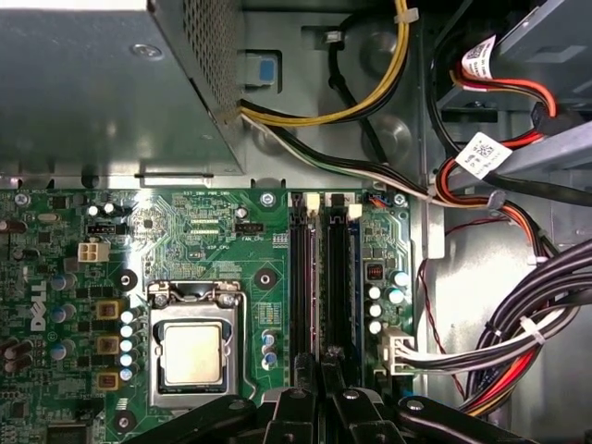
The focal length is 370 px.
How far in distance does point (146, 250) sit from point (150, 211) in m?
0.021

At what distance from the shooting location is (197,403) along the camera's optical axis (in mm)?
191

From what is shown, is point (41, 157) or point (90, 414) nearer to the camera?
point (41, 157)

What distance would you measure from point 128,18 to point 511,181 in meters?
0.137

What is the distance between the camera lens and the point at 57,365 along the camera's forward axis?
0.635 ft

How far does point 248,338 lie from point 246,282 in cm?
3.0

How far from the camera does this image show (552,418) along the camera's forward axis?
0.720 feet

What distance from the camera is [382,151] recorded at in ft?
0.695

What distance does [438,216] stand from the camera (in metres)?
0.210

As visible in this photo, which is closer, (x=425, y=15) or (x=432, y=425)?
(x=432, y=425)

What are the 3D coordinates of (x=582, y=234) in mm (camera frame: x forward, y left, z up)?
(156, -124, -3)

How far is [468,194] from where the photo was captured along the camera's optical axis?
190 mm

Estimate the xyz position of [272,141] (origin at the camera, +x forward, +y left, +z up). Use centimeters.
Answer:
(21.3, 1.3, 4.9)

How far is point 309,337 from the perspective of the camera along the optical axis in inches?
7.50

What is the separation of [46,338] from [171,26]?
0.630ft

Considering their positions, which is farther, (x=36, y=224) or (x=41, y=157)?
(x=36, y=224)

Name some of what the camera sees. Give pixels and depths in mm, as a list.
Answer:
- metal power supply box (92, 84): 88 mm

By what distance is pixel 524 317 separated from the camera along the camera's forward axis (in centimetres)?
15.1
